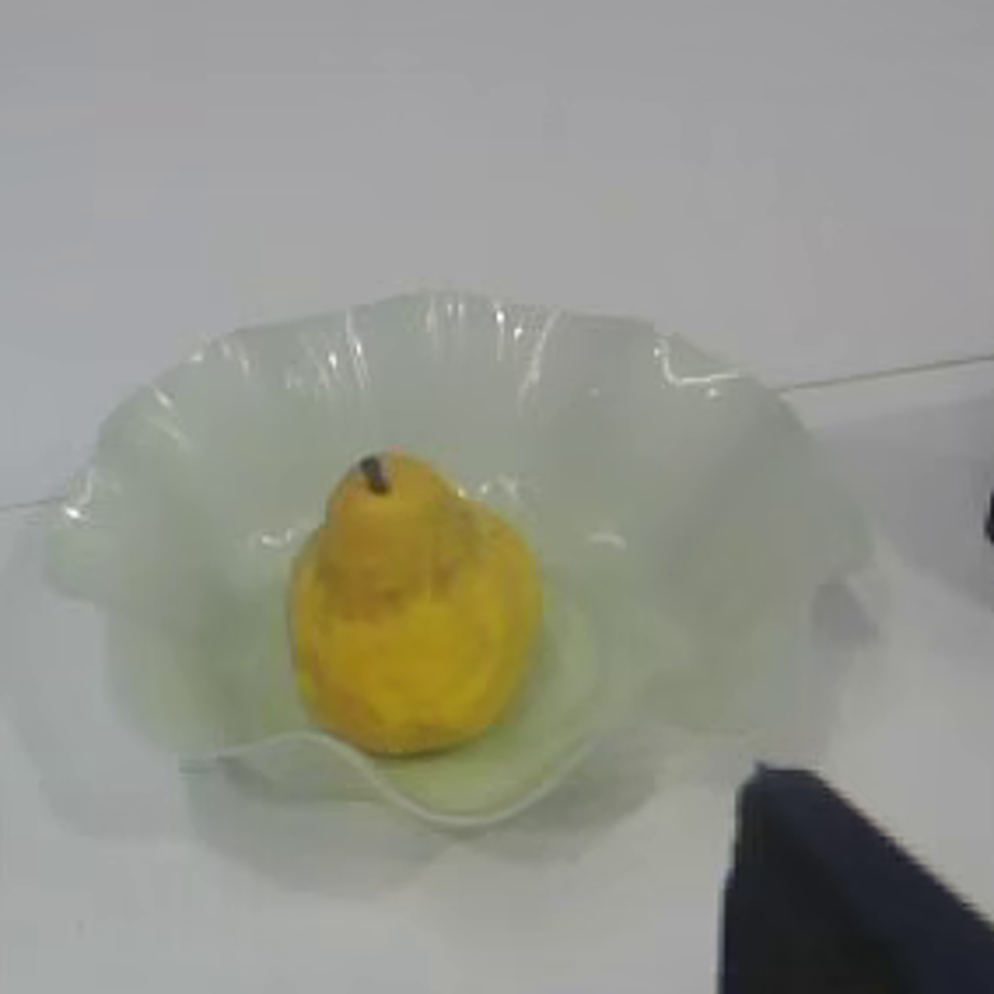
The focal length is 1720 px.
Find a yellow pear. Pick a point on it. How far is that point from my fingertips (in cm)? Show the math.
Where the fingertips would meet: pixel (353, 895), depth ≈ 12.0 cm
Yellow pear: pixel (414, 589), depth ≈ 42.9 cm
Ahead = object depth − fingertip depth = 42.9 − 12.0 = 30.9 cm
Right of the fingertips ≈ 2.1 cm
Down from the fingertips ≈ 0.5 cm
Straight-line distance = √(ahead² + right² + down²) = √(30.9² + 2.1² + 0.5²) = 31.0 cm
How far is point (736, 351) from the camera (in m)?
0.625
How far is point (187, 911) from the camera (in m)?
0.429
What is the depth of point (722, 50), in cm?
83.9
